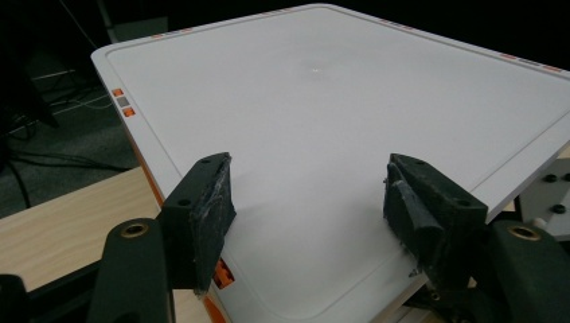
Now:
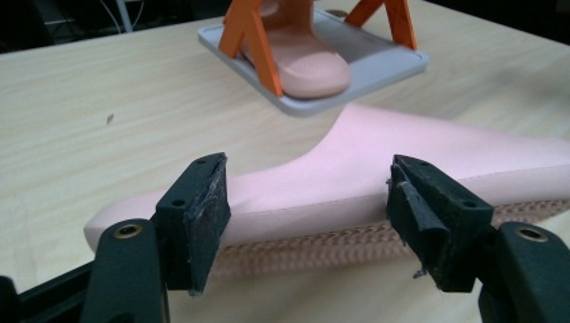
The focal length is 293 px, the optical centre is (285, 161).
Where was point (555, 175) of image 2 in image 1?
out of view
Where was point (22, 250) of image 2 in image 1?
out of view
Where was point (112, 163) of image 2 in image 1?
out of view
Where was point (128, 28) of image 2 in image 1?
hidden
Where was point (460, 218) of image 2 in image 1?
on the gripper
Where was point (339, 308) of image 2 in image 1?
out of view
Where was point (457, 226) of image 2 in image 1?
on the gripper
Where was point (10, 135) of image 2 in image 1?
out of view
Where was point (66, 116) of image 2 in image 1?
out of view
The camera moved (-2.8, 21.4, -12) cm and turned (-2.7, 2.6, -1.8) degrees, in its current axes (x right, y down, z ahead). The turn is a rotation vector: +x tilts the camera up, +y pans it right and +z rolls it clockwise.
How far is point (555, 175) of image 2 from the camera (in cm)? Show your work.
In image 1: out of view, so can't triangulate
Depth: about 13.1 cm
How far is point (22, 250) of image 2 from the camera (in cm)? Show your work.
In image 1: out of view, so can't triangulate
Depth: about 19.2 cm
